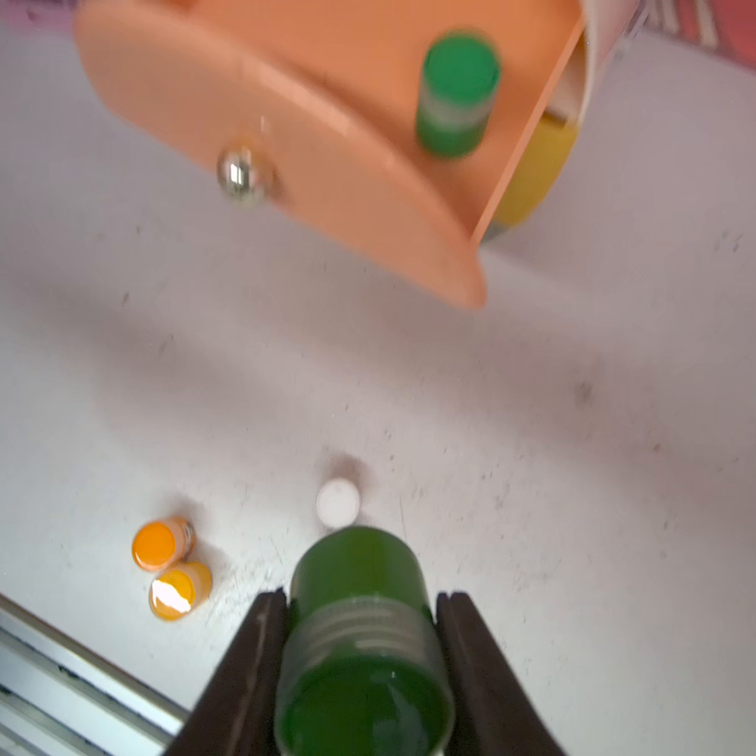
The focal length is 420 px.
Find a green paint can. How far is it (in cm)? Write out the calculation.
Pixel: (461, 69)
Edges: (420, 89), (494, 100)
Span in the image = √((494 − 420)² + (100 − 89)²) = 75 px
True span ≈ 3.1 cm
Distance from the camera = focal length × true span ÷ span in the image = 420 × 3.1 ÷ 75 = 17.4 cm
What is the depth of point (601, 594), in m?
0.329
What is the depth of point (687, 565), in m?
0.334
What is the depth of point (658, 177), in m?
0.406
